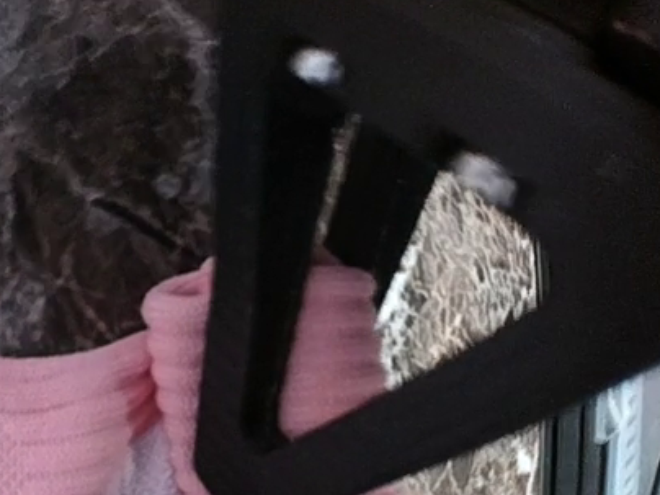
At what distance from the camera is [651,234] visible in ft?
0.110

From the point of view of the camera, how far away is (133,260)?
0.091m

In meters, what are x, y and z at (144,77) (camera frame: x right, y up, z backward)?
(-0.033, 0.031, -0.095)

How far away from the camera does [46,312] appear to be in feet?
0.260

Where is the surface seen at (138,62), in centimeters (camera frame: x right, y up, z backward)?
(-3.4, 3.4, -9.4)

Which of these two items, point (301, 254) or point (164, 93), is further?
point (164, 93)

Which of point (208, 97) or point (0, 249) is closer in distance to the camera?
point (0, 249)

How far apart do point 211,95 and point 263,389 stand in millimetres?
59

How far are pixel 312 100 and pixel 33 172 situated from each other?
0.049 metres

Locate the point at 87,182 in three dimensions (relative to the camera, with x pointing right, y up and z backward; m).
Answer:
(-0.040, 0.011, -0.086)

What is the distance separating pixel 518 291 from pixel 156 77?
0.438ft

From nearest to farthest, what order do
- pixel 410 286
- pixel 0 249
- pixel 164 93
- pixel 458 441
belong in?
pixel 458 441, pixel 0 249, pixel 164 93, pixel 410 286

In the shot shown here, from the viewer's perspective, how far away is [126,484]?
0.079m

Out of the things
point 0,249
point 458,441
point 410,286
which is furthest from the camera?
point 410,286

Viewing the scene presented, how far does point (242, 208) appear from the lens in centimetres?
6.5

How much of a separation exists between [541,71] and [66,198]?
0.074 meters

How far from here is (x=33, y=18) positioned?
0.264 ft

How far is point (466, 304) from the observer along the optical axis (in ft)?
0.515

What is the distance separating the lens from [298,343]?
0.077 meters

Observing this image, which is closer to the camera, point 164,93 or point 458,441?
point 458,441

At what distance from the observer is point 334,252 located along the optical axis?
97 mm

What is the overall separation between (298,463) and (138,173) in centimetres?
5.6

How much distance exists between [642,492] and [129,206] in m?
0.325
